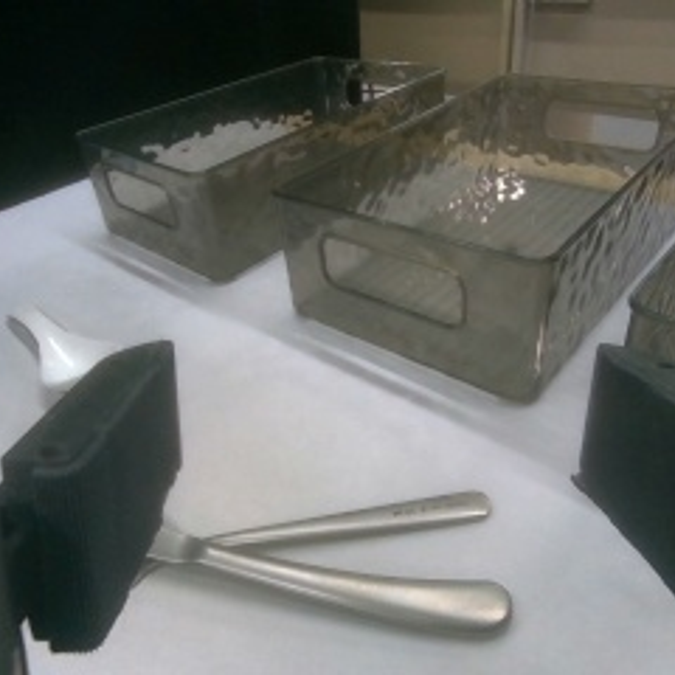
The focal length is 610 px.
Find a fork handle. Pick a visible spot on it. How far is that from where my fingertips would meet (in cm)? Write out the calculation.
Where the fingertips would meet: pixel (373, 373), depth ~ 11.2 cm
Fork handle: pixel (448, 606), depth ~ 20.2 cm
Ahead = object depth - fingertip depth = 20.2 - 11.2 = 9.0 cm
Right of the fingertips ~ 3.2 cm
Down from the fingertips ~ 8.3 cm
Distance = sqrt(ahead**2 + right**2 + down**2) = sqrt(9.0**2 + 3.2**2 + 8.3**2) = 12.7 cm
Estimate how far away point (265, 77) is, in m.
0.553
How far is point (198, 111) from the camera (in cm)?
51.0
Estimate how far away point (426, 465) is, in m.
0.258
